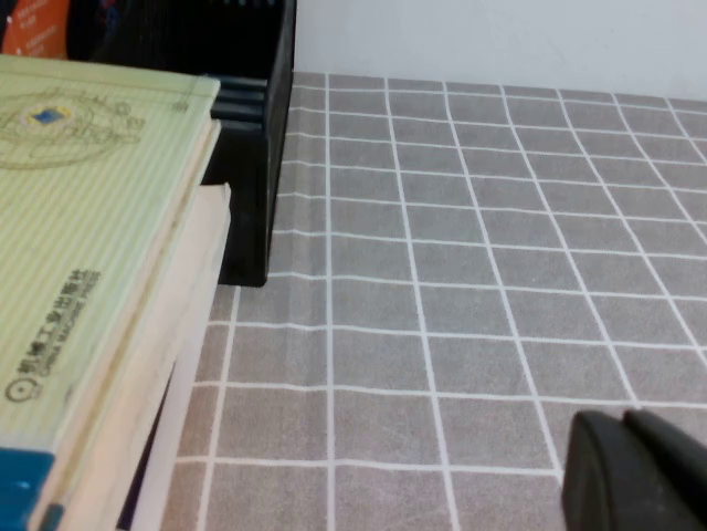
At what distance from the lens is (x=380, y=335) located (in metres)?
0.341

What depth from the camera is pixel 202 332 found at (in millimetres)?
262

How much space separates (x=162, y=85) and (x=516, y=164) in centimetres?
30.0

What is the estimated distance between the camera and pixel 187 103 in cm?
25.2

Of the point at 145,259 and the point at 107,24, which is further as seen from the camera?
the point at 107,24

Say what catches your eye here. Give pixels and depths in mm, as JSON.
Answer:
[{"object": "book", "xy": [88, 220], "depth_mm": 196}]

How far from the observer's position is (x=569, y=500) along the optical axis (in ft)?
0.387

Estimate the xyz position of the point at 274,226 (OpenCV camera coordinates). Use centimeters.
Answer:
(-4.6, -3.3, 40.1)

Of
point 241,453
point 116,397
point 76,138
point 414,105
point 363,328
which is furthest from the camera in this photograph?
point 414,105

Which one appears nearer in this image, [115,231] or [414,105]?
[115,231]

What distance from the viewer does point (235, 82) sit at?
0.537 meters

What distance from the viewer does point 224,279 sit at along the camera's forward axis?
35.4cm

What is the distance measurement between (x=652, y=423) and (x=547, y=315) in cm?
26.6

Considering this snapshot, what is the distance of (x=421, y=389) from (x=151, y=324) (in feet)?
0.477

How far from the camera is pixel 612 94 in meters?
0.597

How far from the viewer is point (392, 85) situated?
564mm

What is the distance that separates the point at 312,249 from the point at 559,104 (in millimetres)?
299

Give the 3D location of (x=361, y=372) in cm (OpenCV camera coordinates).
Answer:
(0.5, 4.4, 32.1)
